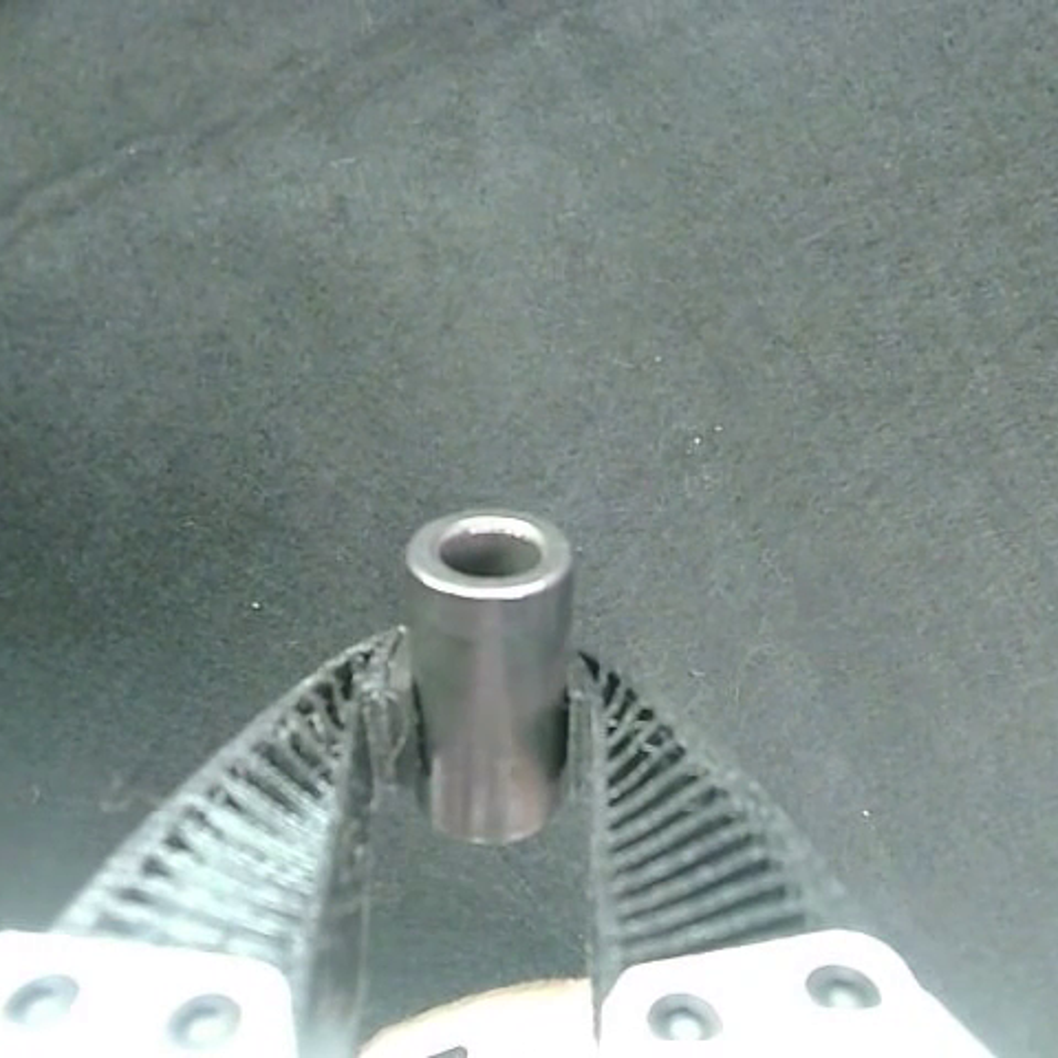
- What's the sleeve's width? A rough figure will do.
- I'd put it at 19 millimeters.
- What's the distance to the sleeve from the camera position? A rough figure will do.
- The depth is 120 millimeters.
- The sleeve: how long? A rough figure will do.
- Roughly 43 millimeters at its longest.
